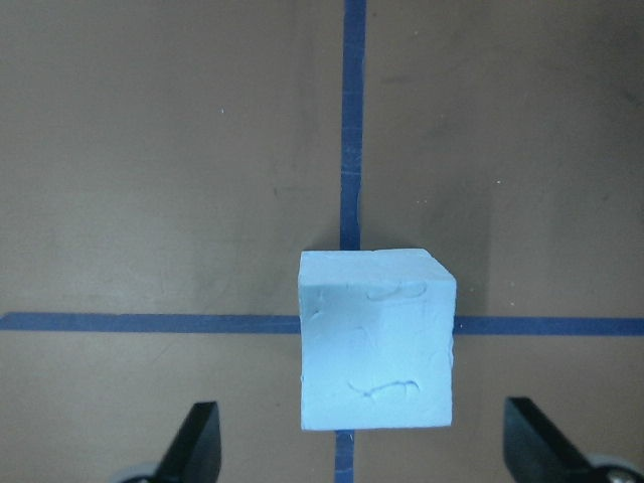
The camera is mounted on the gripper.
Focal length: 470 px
In the real scene, the spot at (598,213) and the spot at (96,73) are separated by 0.25 metres, point to point.
The camera is separated from the spot at (86,365) by 0.24 metres.
From the lens, the spot at (273,290) is about 0.24 metres away.
Measured from the camera, the spot at (363,40) is 0.21 metres away.
The actual distance between the spot at (363,40) and the spot at (125,209) is close to 0.14 metres.
The spot at (574,102) sits 0.22 metres from the camera.
